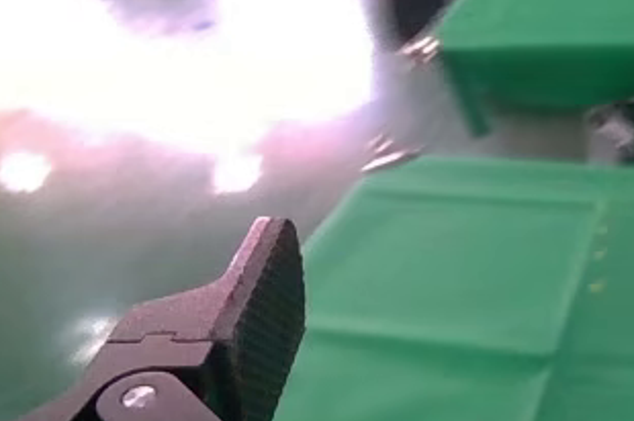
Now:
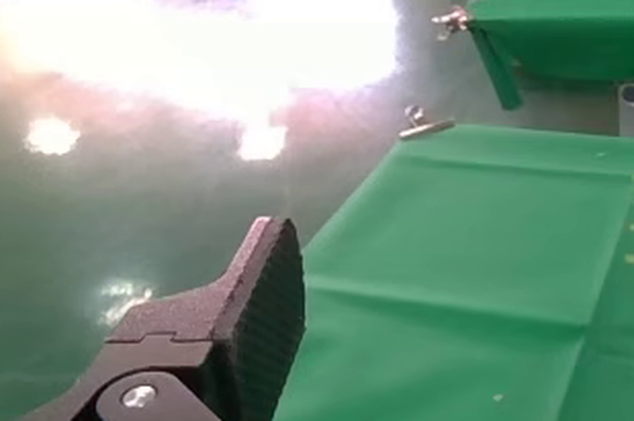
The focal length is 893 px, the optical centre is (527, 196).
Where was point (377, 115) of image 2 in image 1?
[348, 145]
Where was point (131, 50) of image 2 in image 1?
[101, 84]
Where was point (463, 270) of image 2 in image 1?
[430, 302]
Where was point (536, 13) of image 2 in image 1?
[503, 40]
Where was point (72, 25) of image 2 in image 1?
[40, 61]
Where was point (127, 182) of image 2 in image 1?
[98, 218]
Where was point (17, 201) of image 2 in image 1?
out of view
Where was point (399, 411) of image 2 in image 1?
out of view
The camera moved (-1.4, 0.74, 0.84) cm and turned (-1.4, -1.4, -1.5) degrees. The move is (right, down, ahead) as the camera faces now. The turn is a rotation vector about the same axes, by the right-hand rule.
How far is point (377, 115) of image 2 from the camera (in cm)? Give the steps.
In image 1: (348, 145)
Lens distortion: small
With the camera's turn undone = (348, 145) rotated by (1.4, 1.4, 1.5) degrees = (372, 119)
Disparity in x = 372 − 377 = -5 px, too small to triangulate
Estimated depth ≈ 260.7 cm
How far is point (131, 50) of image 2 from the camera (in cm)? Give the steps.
In image 1: (101, 84)
Lens distortion: small
With the camera's turn undone = (101, 84) rotated by (1.4, 1.4, 1.5) degrees = (129, 52)
Disparity in x = 129 − 131 = -2 px, too small to triangulate
Estimated depth ≈ 302.5 cm
